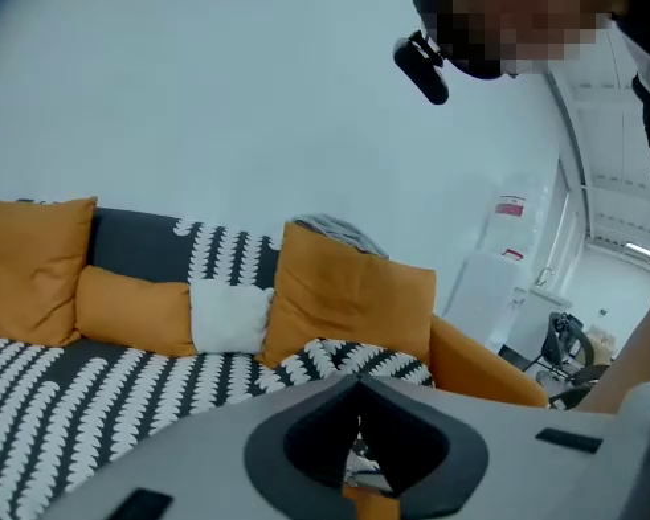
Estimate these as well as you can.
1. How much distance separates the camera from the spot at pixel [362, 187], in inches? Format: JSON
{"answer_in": 25.7}
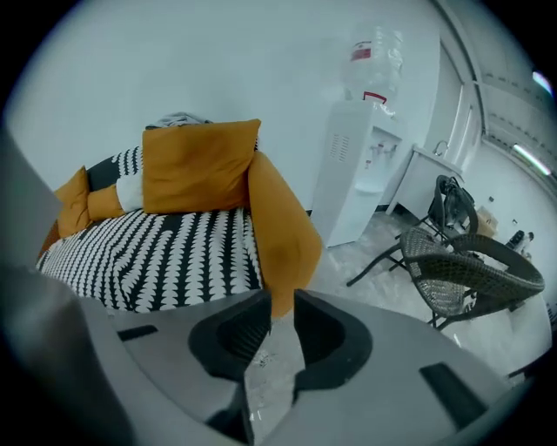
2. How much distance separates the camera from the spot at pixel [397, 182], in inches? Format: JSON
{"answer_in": 42.2}
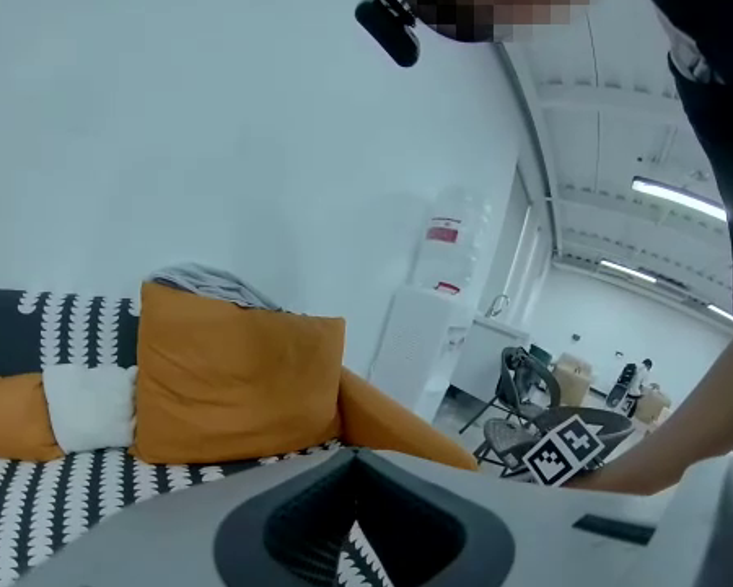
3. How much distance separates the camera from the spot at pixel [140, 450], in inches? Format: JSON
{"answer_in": 12.1}
